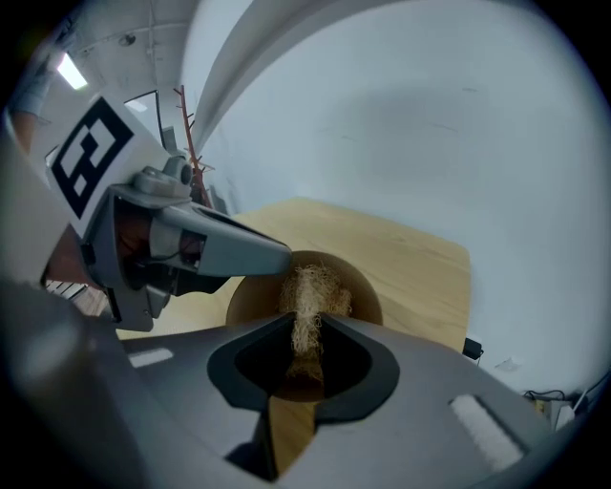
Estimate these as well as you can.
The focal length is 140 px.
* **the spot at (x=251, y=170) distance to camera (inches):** 30
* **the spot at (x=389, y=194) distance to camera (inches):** 12
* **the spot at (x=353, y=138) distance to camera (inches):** 12
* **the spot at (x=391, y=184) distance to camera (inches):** 12
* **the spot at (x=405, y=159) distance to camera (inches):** 10
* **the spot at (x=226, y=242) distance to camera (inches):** 3
